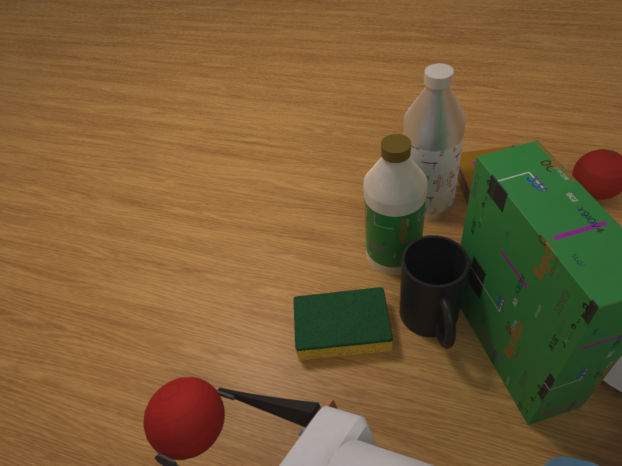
pixel column 242, row 169 z distance from camera (m): 0.762
nearest pick (the box near column 542, row 279, the sponge near column 341, row 324): box
distance the bottle near column 393, row 204 to the mug near column 429, row 299 (m): 0.102
the mug near column 429, row 299 depth estimate (m): 0.489
